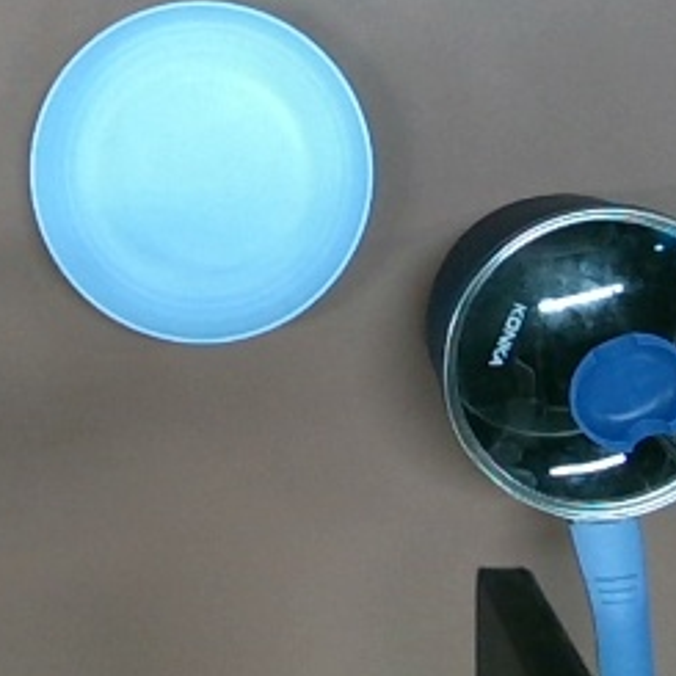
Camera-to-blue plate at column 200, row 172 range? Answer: 25.3 in.
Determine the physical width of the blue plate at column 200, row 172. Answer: 7.9 in.
